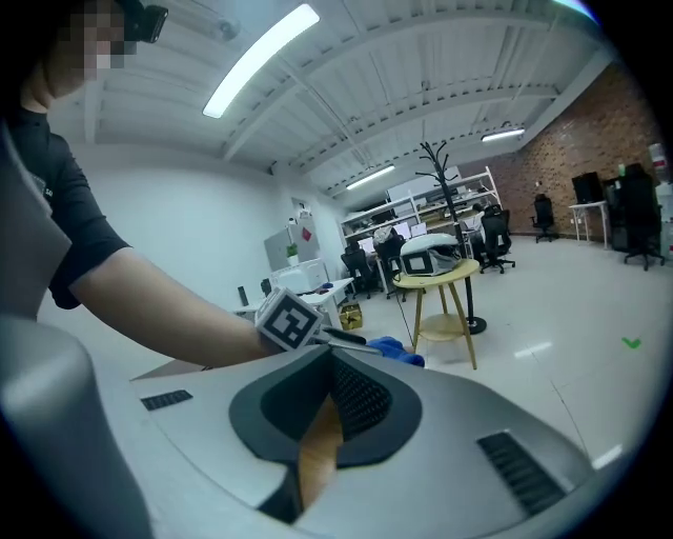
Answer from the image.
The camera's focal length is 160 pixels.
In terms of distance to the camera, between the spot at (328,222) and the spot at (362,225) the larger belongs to the spot at (362,225).
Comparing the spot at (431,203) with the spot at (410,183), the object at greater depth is the spot at (410,183).
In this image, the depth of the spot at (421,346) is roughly 4.0 ft.
